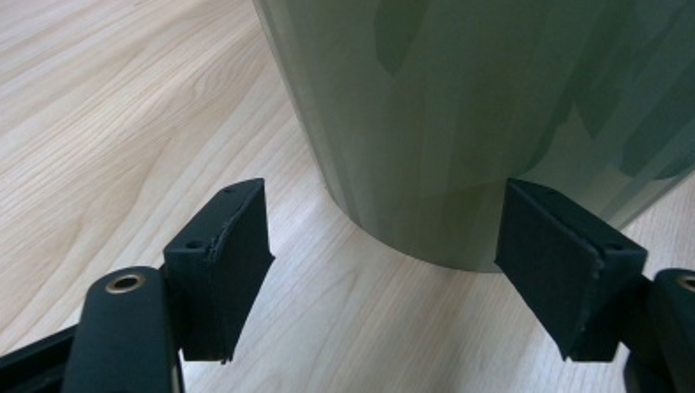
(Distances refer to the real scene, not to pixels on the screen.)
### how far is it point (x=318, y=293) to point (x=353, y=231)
3.1 centimetres

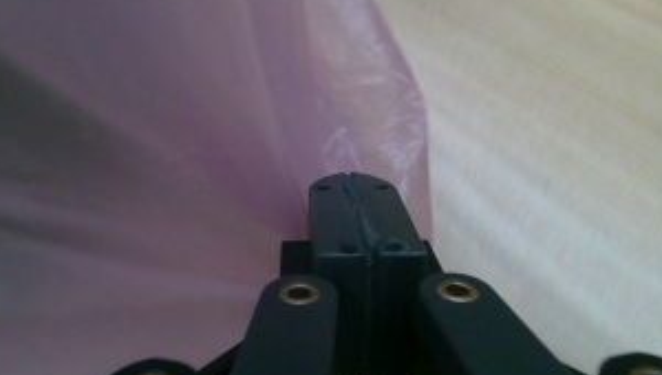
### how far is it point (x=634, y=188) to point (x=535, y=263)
3.8 centimetres

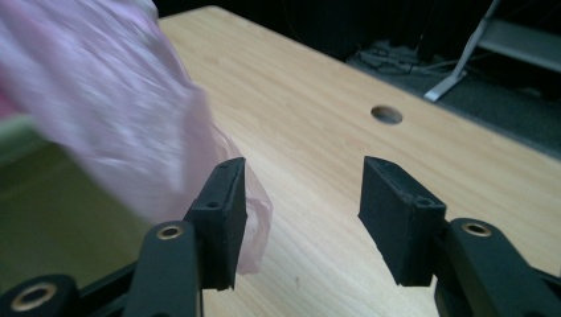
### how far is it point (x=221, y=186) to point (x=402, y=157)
35.1 centimetres

